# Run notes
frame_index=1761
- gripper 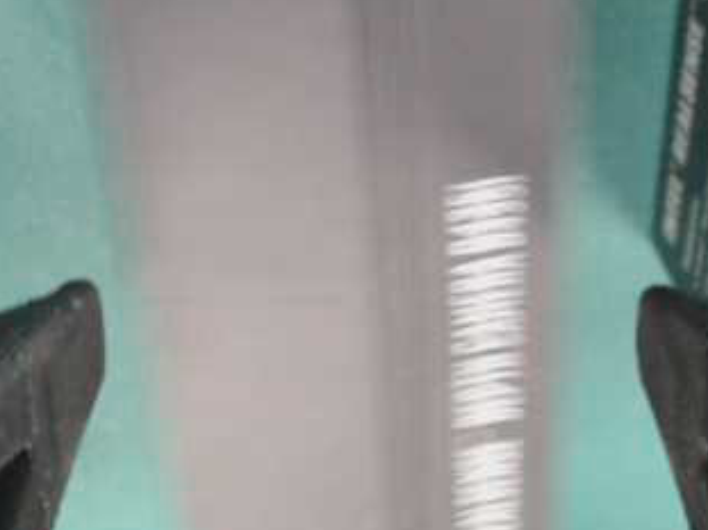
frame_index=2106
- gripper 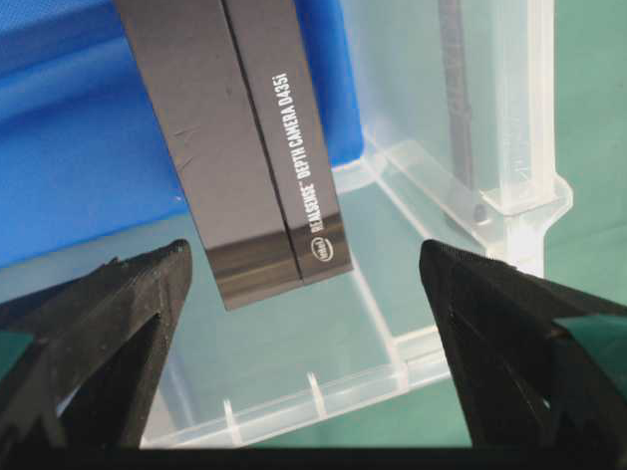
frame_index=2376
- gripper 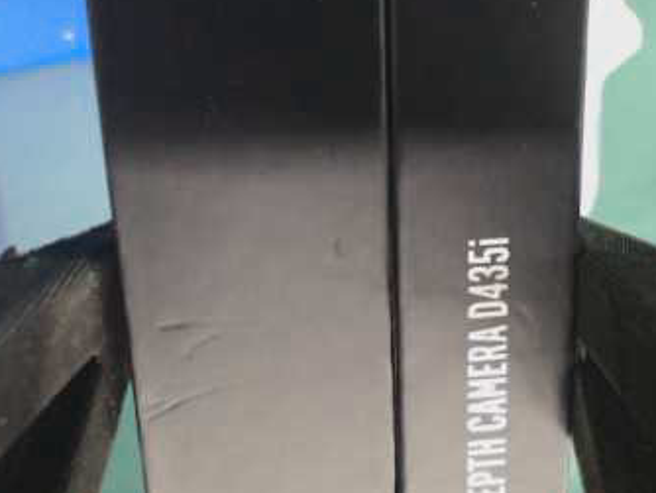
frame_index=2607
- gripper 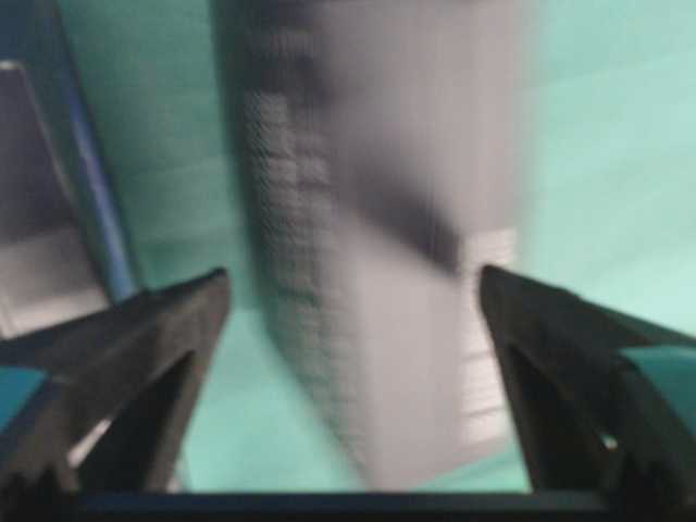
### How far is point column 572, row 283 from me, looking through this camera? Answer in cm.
31.6

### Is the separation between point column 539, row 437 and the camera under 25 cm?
Yep.

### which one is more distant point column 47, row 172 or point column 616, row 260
point column 616, row 260

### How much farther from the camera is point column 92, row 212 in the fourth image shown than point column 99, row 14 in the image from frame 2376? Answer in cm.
2.5

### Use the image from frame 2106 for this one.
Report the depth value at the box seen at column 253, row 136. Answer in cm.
21.3

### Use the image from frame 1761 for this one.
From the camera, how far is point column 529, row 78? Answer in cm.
16.2

